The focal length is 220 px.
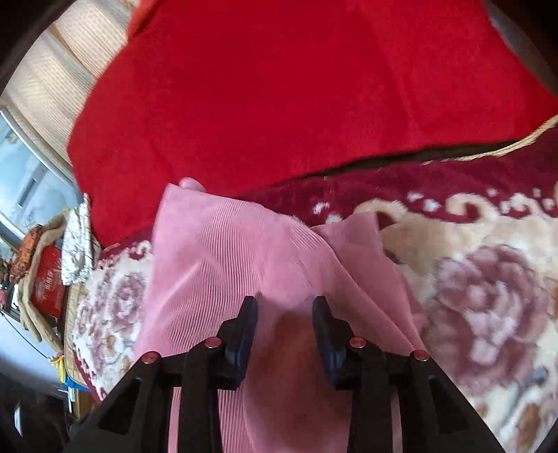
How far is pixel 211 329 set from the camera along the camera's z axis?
0.122 metres

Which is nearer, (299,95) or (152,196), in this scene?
(299,95)

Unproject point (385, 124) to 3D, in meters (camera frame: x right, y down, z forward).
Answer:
(0.128, -0.149, 0.211)

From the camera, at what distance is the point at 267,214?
153mm

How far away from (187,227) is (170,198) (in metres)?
0.052

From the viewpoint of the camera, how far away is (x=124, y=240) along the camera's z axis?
0.487m

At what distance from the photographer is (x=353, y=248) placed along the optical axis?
14.0 centimetres

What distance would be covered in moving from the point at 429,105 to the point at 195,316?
0.333m

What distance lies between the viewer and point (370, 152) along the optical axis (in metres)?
0.237

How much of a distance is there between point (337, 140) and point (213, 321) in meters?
0.249

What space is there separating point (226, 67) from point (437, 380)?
0.406m

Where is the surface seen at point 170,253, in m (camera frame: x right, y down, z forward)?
(-0.099, 0.007, 0.170)

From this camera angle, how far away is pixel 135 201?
0.442 meters

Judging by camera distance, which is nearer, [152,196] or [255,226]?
[255,226]

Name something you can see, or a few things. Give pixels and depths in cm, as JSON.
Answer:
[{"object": "pink garment", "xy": [227, 251], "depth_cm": 14.9}]

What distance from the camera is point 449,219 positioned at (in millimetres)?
161

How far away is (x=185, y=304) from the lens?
0.450ft

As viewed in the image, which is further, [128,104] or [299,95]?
[128,104]
